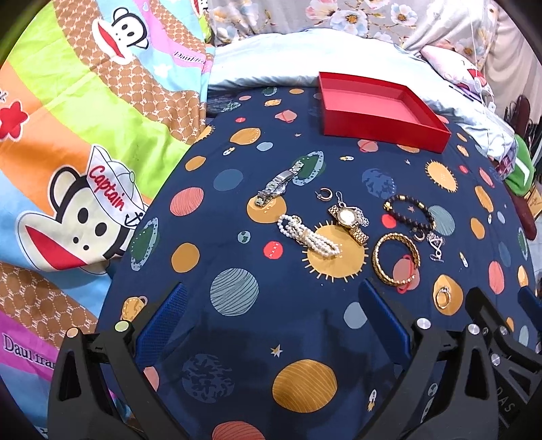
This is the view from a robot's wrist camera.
farther one between point (339,175) and point (192,319): Point (339,175).
point (216,105) or point (246,281) nearer camera: Point (246,281).
foreground pick, point (167,373) vs point (117,246): Point (167,373).
depth to point (129,273): 8.0 in.
true distance point (167,373) to point (129,273): 5.0 in.
